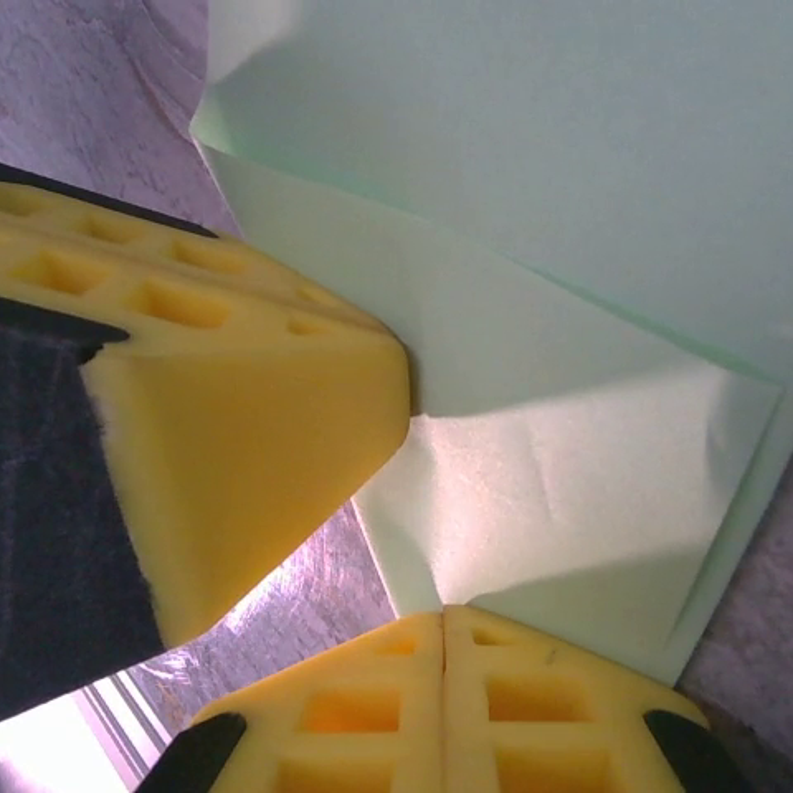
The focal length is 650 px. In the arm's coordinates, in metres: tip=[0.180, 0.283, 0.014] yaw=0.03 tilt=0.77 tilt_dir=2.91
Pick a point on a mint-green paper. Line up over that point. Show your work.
Mint-green paper: pixel (622, 215)
Where the gripper would land: (454, 635)
Error right in the image ≈ 0.024 m
Error up in the image ≈ 0.059 m
Image right, in the arm's axes = (cos(yaw), sin(yaw)) = (cos(0.03), sin(0.03)) = (1.000, 0.030)
Image up, in the arm's axes = (-sin(yaw), cos(yaw)) = (-0.030, 1.000)
Move = error right * image right + error up * image up = 0.024 * (1.000, 0.030) + 0.059 * (-0.030, 1.000) = (0.022, 0.060) m
Target = tip + move = (0.180, 0.283) + (0.022, 0.060) = (0.202, 0.343) m
Distance to move = sqrt(0.022^2 + 0.060^2) = 0.064 m
Already lined up (within 0.02 m)? 0.064 >= 0.02, so no
